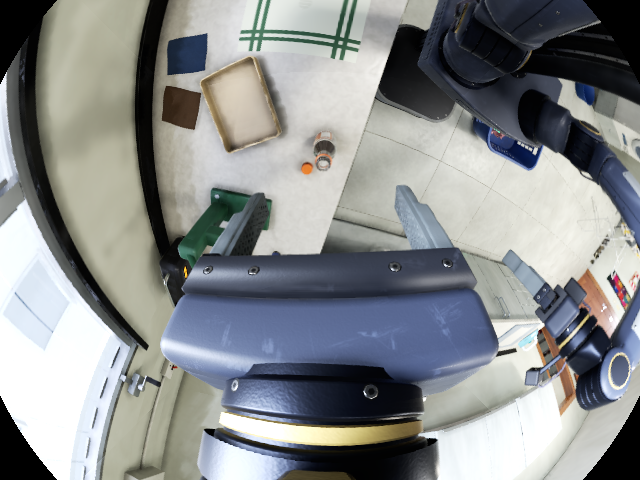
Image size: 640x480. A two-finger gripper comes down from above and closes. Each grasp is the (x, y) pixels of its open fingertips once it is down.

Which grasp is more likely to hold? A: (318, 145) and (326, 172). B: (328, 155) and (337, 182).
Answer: A

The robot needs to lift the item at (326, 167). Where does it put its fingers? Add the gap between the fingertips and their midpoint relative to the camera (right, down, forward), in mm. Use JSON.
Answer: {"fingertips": [[310, 157], [337, 160]], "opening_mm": 44, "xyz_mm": [6, -133, 334]}

